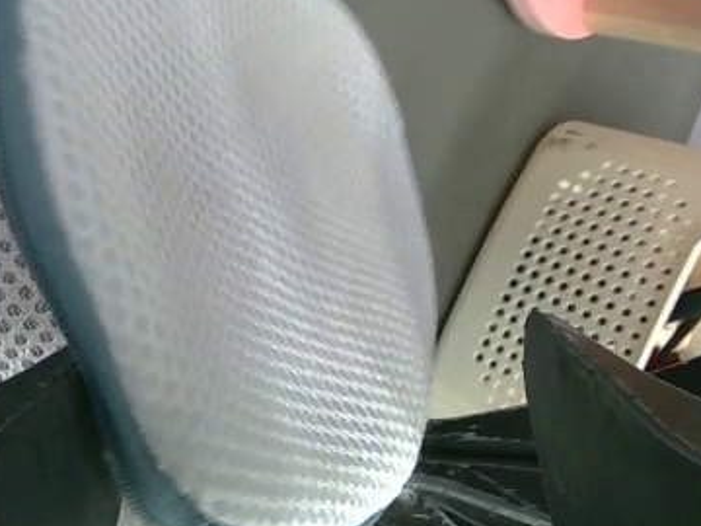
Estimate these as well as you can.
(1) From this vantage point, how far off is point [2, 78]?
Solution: Approx. 107 millimetres
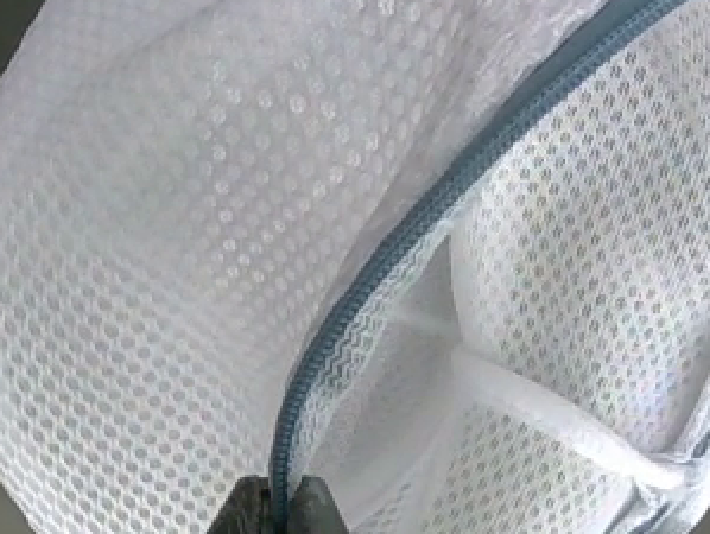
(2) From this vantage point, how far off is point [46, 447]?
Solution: Approx. 178 millimetres
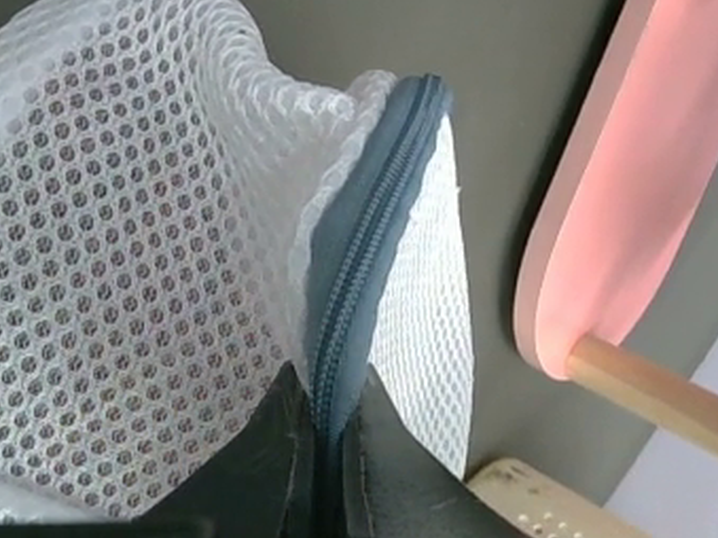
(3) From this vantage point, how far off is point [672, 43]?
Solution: Approx. 425 millimetres
